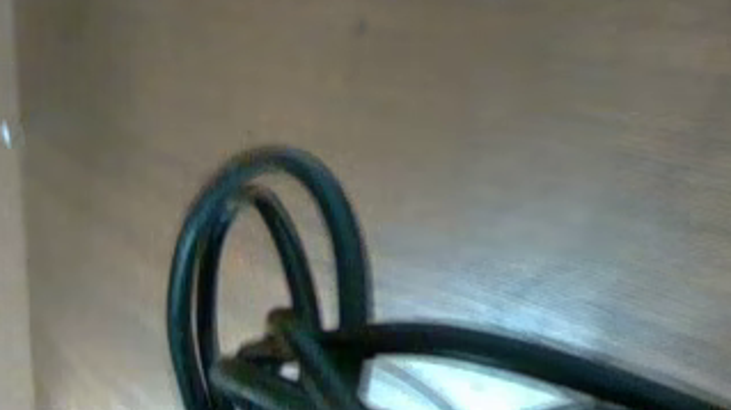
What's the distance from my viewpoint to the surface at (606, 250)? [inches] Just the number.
10.5

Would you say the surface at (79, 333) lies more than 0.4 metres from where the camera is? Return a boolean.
True

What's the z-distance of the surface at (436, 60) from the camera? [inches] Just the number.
13.0

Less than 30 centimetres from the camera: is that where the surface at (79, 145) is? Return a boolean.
False

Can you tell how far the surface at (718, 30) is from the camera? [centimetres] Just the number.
22.5

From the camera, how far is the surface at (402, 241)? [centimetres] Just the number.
36.0

